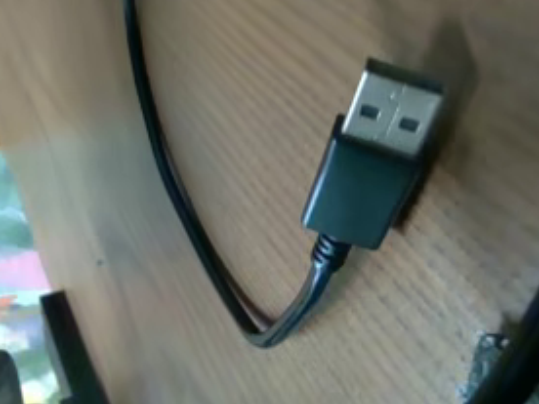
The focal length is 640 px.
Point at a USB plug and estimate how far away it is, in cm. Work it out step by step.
Pixel: (373, 164)
Endpoints: (328, 140), (420, 173)
Size in the image = √((420 − 328)² + (173 − 140)²) = 98 px
True size ≈ 1.5 cm
Distance from the camera = focal length × true size / size in the image = 640 × 1.5 / 98 = 9.8 cm
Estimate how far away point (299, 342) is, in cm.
15.2
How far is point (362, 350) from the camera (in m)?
0.13
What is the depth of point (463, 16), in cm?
8.7
